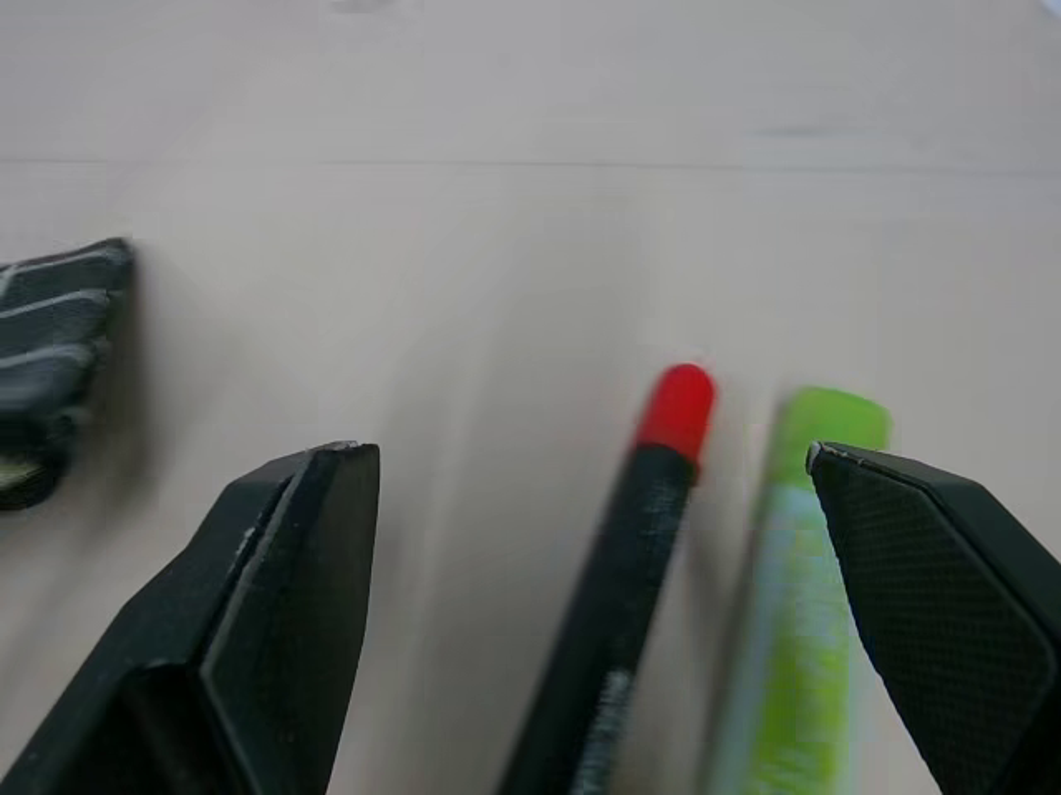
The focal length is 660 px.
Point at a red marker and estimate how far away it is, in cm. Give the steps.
Position in the image: (620, 578)
Endpoints: (582, 573), (658, 602)
Span in the image = sqrt((658 - 582)^2 + (602 - 573)^2) = 81 px
Physical span: about 1.6 cm
Depth = focal length * physical span / span in the image = 660 * 1.6 / 81 = 13.0 cm
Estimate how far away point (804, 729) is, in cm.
11.6
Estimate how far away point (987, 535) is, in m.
0.067
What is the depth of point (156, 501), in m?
0.160
